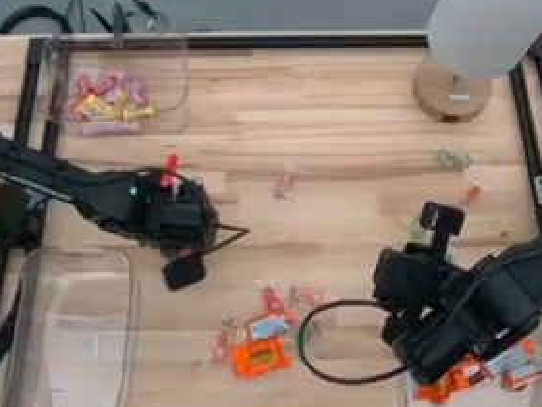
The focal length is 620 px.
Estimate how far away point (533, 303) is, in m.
0.580
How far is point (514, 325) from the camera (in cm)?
59.3
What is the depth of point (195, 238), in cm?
81.3
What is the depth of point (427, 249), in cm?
75.7
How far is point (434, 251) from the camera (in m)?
0.754
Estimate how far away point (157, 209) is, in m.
0.811
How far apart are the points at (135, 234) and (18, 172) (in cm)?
16.5
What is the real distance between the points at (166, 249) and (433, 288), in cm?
42.2
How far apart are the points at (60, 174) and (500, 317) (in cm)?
51.1
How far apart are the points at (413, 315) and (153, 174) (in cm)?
44.8
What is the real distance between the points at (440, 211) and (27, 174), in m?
0.487
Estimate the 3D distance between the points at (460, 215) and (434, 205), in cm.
3.7
